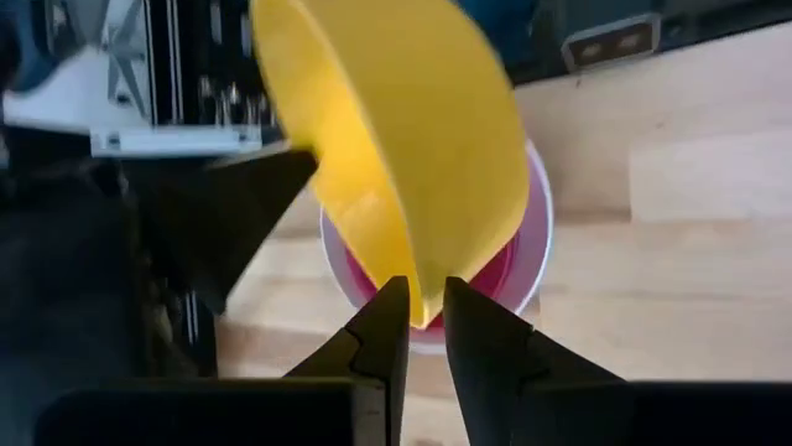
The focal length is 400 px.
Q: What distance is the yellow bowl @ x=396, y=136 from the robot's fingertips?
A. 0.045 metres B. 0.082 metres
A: A
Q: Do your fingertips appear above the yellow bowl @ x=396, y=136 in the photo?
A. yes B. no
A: B
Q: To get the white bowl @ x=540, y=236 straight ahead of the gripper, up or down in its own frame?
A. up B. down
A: B
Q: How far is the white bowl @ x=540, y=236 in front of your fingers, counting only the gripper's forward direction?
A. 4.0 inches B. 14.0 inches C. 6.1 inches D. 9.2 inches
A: A
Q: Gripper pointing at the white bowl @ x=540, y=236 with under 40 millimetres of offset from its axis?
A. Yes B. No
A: B
